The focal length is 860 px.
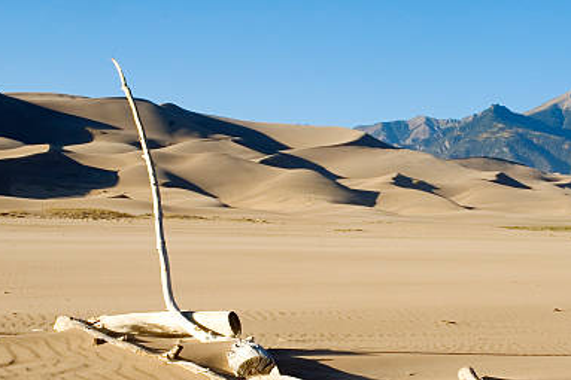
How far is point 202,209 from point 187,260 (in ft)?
173

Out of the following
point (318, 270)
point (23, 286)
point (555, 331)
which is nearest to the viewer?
point (555, 331)

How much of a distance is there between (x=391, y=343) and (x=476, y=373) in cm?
341

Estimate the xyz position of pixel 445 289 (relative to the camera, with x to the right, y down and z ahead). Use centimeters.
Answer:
(388, 243, 2056)

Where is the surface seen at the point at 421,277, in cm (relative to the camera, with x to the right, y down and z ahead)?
(374, 243, 2337)

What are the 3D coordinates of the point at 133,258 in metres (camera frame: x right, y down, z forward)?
(-4.81, 2.19, 27.63)

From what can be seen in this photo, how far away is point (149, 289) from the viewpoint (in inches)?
774

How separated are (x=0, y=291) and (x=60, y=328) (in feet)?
26.0

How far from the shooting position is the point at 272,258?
2914cm

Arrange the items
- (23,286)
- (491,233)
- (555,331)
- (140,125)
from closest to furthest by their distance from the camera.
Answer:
(140,125) → (555,331) → (23,286) → (491,233)

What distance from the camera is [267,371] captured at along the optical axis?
335 inches

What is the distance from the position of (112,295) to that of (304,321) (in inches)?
201

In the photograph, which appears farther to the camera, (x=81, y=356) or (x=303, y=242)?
(x=303, y=242)

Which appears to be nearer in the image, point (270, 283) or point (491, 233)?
point (270, 283)

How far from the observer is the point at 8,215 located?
55.2 metres

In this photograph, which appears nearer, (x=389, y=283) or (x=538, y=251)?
(x=389, y=283)

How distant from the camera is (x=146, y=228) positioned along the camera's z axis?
45.5m

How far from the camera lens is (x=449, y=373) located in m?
10.5

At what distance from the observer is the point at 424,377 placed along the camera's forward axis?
10.2 meters

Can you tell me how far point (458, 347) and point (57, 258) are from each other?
16.8 meters

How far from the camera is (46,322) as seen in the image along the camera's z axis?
14.4 meters

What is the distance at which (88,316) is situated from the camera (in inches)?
611

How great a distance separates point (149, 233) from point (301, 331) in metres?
28.2
